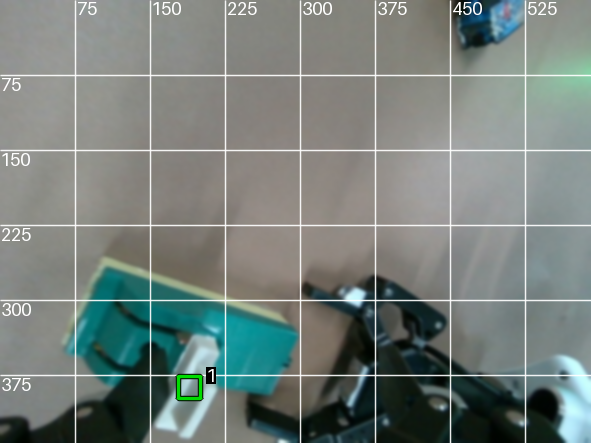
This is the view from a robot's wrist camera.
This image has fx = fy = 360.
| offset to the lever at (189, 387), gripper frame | Left by 3.6 cm; down by 1.1 cm; back by 1.0 cm |
